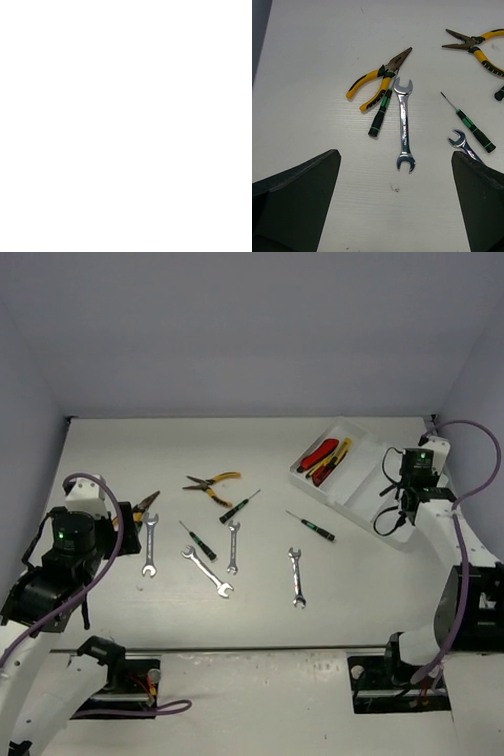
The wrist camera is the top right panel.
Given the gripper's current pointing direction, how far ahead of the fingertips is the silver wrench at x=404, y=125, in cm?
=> 17.3 centimeters
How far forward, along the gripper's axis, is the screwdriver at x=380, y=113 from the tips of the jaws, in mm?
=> 186 millimeters
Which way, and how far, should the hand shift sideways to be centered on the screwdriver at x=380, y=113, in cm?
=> 3.7 centimeters to the left
